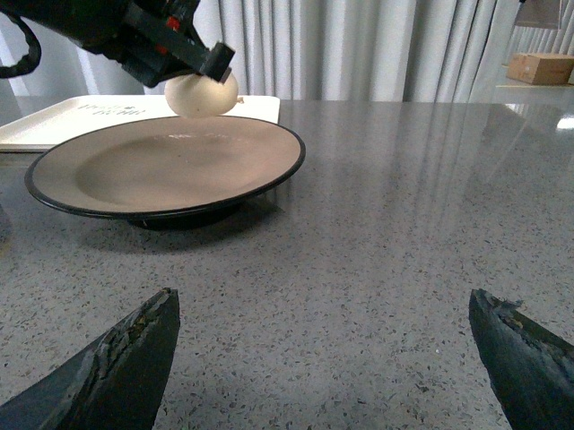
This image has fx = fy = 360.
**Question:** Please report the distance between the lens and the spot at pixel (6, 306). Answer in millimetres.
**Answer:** 215

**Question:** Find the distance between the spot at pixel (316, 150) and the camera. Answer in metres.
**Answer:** 0.45

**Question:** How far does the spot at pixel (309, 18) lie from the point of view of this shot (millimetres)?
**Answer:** 628

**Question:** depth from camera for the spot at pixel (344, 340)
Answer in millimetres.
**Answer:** 193

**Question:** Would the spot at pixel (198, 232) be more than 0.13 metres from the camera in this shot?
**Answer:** yes

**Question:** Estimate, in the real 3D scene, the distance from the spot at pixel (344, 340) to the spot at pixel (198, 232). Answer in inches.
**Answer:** 6

